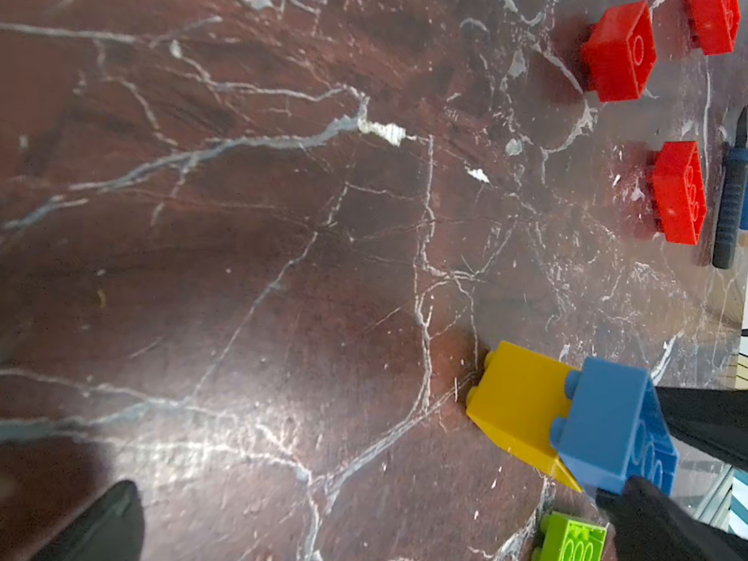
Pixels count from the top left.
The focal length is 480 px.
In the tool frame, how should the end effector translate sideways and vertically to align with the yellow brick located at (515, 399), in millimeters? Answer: right: 50 mm, down: 46 mm
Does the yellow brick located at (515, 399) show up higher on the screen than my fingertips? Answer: yes
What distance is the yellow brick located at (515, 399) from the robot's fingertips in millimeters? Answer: approx 97 mm
